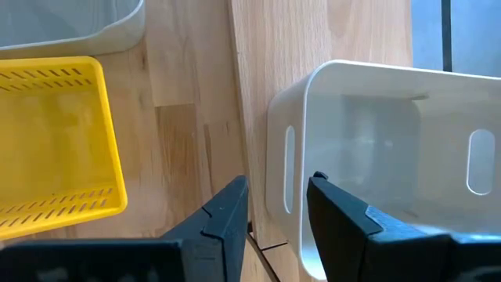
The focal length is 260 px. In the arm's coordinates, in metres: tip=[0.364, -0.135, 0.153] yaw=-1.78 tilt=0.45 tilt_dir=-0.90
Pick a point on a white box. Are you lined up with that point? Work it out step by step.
White box: at (376, 149)
Spot straight below the gripper: (218, 157)
Gap right in the picture ≈ 0.168 m
Gap up in the picture ≈ 0.009 m
Picture right, in the arm's axes = (cos(yaw), sin(yaw)) = (cos(-1.78), sin(-1.78)) = (-0.208, -0.978)
Picture up, in the arm's axes = (-sin(yaw), cos(yaw)) = (0.978, -0.208)
Move = gap right · picture right + gap up · picture up = 0.168 · (-0.208, -0.978) + 0.009 · (0.978, -0.208) = (-0.026, -0.166) m
Target = tip + move = (0.364, -0.135) + (-0.026, -0.166) = (0.338, -0.301) m
Length of the move = √((-0.026)² + (-0.166)²) = 0.168 m
Lined up (within 0.02 m)? 0.168 ≥ 0.02, so no
